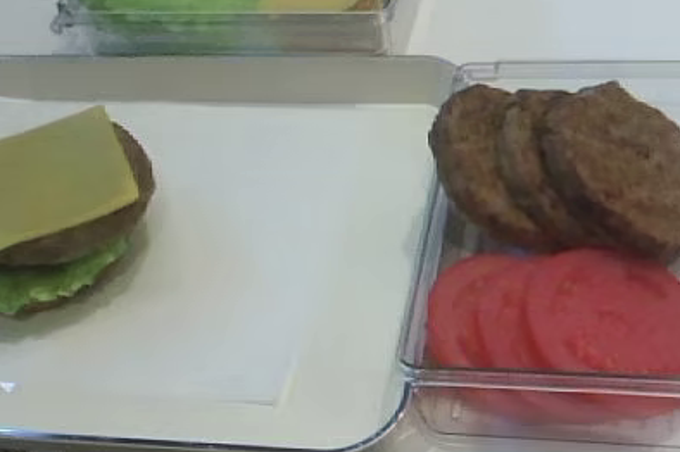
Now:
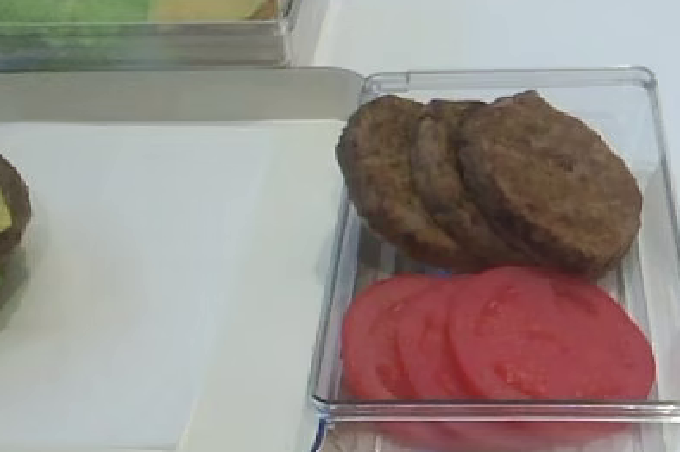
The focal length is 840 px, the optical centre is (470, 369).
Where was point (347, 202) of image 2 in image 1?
[437, 185]
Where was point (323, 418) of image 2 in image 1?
[409, 381]
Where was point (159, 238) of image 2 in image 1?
[264, 213]
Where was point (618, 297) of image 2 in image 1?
out of view
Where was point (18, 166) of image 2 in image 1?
[142, 143]
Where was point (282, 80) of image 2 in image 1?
[378, 67]
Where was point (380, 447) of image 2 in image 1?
[458, 412]
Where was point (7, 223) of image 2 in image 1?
[135, 195]
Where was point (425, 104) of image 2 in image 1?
[512, 93]
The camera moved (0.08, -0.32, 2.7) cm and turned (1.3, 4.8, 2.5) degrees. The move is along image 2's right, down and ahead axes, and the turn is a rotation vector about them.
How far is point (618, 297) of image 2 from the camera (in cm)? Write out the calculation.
Match in image 1: out of view, so can't triangulate
Depth by eye ≈ 35.3 cm
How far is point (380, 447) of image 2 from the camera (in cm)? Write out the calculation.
Match in image 1: (458, 412)
Lens distortion: small
With the camera's turn undone = (458, 412) rotated by (-1.3, -4.8, -2.5) degrees = (390, 433)
Disparity in y = 433 − 447 = -14 px
Pixels from centre = 433 − 369 = 64 px
Depth = (focal length × move down − pixels from centre × move ahead) / disparity = (840 × (-0.32) − 64 × 2.7) / (-14) = (-268.8 − 172.8) / (-14) = -441.6 / (-14) = 31.5 cm
